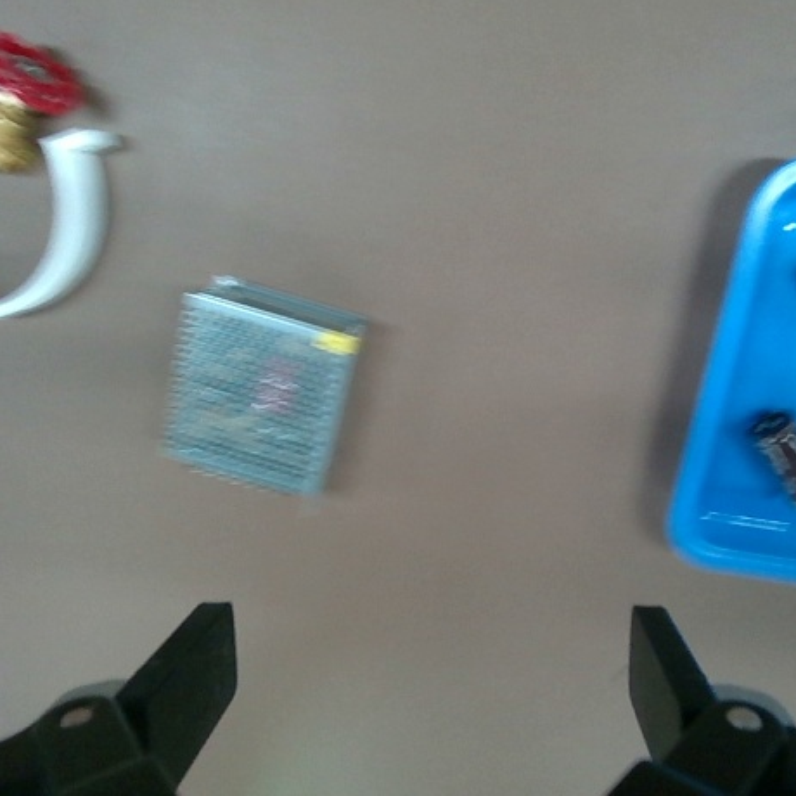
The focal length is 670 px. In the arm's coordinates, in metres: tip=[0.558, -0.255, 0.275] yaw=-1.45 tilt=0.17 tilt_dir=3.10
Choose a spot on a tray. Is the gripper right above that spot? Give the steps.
Tray: pixel (729, 400)
Going straight down, the gripper lands at: (470, 372)
Offset right in the image ≈ 0.170 m
Offset up in the image ≈ -0.021 m
Image right, in the arm's axes = (cos(yaw), sin(yaw)) = (cos(-1.45), sin(-1.45)) = (0.121, -0.993)
Image up, in the arm's axes = (-sin(yaw), cos(yaw)) = (0.993, 0.121)
Move = offset right · image right + offset up · image up = 0.170 · (0.121, -0.993) + (-0.021) · (0.993, 0.121) = (0.000, -0.171) m
Target = tip + move = (0.558, -0.255) + (0.000, -0.171) = (0.558, -0.426) m
Length of the move = √(0.000² + (-0.171)²) = 0.171 m
Lined up (within 0.02 m)? 0.171 ≥ 0.02, so no
